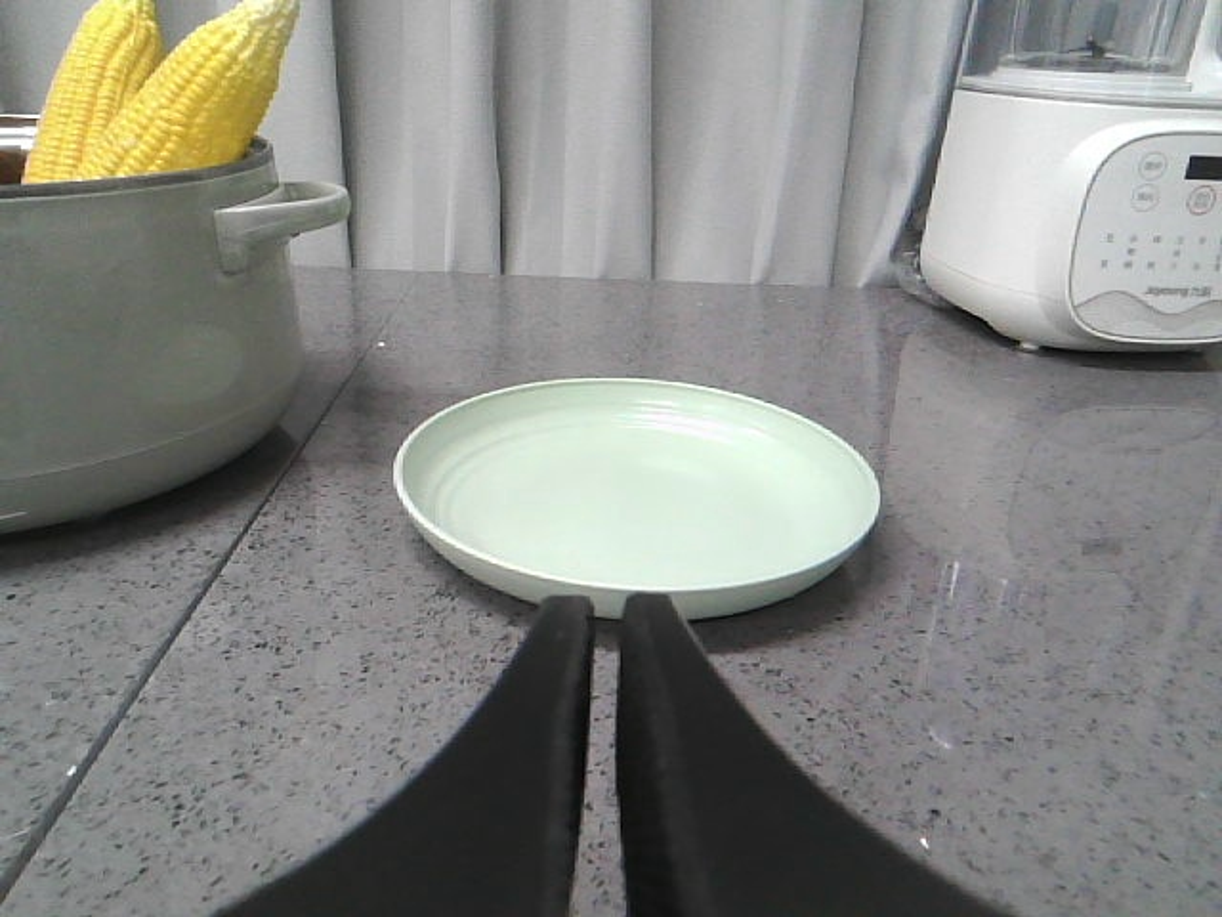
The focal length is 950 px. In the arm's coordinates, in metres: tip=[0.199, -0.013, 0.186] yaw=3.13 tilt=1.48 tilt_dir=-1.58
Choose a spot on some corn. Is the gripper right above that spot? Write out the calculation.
Corn: pixel (197, 113)
Where the gripper would land: below the picture
Error right in the picture ≈ -0.164 m
Error up in the picture ≈ 0.305 m
Picture right, in the arm's axes = (cos(yaw), sin(yaw)) = (cos(3.13), sin(3.13)) = (-1.000, 0.012)
Picture up, in the arm's axes = (-sin(yaw), cos(yaw)) = (-0.012, -1.000)
Move = error right · picture right + error up · picture up = -0.164 · (-1.000, 0.012) + 0.305 · (-0.012, -1.000) = (0.160, -0.307) m
Goal = tip + move = (0.199, -0.013) + (0.160, -0.307) = (0.359, -0.320) m
Length of the move = √(0.160² + (-0.307)²) = 0.346 m
Lined up (within 0.02 m)? 0.346 ≥ 0.02, so no
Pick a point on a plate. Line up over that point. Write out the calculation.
Plate: pixel (600, 488)
Where the gripper would land: below the picture
Error right in the picture ≈ 0.006 m
Error up in the picture ≈ 0.270 m
Picture right, in the arm's axes = (cos(yaw), sin(yaw)) = (cos(3.13), sin(3.13)) = (-1.000, 0.012)
Picture up, in the arm's axes = (-sin(yaw), cos(yaw)) = (-0.012, -1.000)
Move = error right · picture right + error up · picture up = 0.006 · (-1.000, 0.012) + 0.270 · (-0.012, -1.000) = (-0.009, -0.270) m
Goal = tip + move = (0.199, -0.013) + (-0.009, -0.270) = (0.190, -0.283) m
Length of the move = √((-0.009)² + (-0.270)²) = 0.270 m
Lined up to begin with (within 0.02 m)? 0.270 ≥ 0.02, so no
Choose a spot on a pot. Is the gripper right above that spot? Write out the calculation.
Pot: pixel (149, 335)
Where the gripper would land: below the picture
Error right in the picture ≈ -0.164 m
Error up in the picture ≈ 0.236 m
Picture right, in the arm's axes = (cos(yaw), sin(yaw)) = (cos(3.13), sin(3.13)) = (-1.000, 0.012)
Picture up, in the arm's axes = (-sin(yaw), cos(yaw)) = (-0.012, -1.000)
Move = error right · picture right + error up · picture up = -0.164 · (-1.000, 0.012) + 0.236 · (-0.012, -1.000) = (0.161, -0.238) m
Goal = tip + move = (0.199, -0.013) + (0.161, -0.238) = (0.360, -0.251) m
Length of the move = √(0.161² + (-0.238)²) = 0.287 m
Lined up (within 0.02 m)? 0.287 ≥ 0.02, so no
